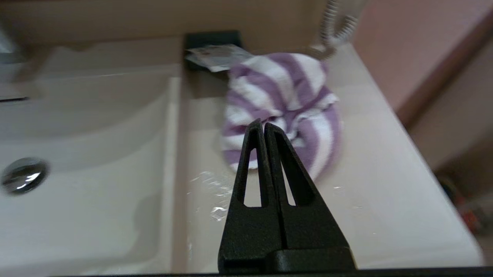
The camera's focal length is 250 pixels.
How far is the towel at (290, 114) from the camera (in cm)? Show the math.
Physical size ≈ 16.5 cm
Edges: (226, 108), (339, 120)
Size in pixels = √((339 − 226)² + (120 − 108)²) = 114 px
Depth = focal length × physical size ÷ size in pixels = 250 × 16.5 ÷ 114 = 36.2 cm
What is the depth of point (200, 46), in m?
0.461
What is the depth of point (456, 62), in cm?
61.3
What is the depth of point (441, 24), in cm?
52.0
